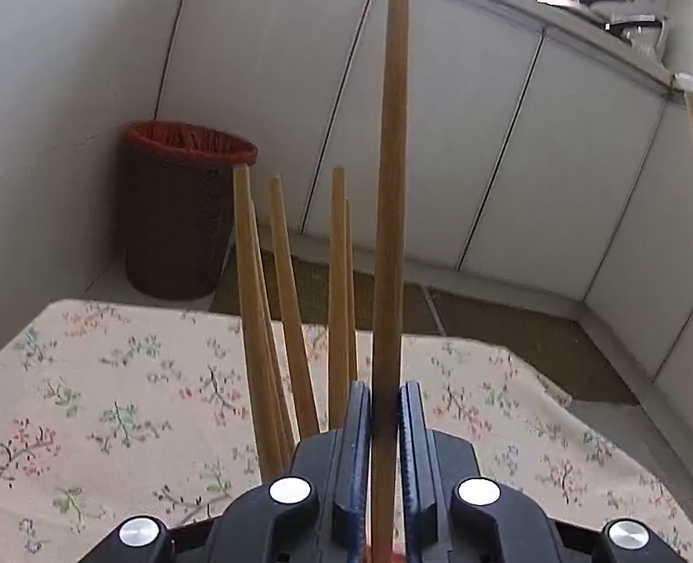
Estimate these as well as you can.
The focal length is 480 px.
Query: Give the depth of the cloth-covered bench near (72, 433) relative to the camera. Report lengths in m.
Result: 0.270 metres
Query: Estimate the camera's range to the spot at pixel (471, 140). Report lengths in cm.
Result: 105.4 centimetres
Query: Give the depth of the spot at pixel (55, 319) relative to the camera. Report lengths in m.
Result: 0.356 metres
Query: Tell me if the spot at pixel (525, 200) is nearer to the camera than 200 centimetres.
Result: yes
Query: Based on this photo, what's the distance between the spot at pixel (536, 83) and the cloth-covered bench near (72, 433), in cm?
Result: 110.3 centimetres
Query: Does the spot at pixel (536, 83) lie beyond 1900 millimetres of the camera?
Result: no
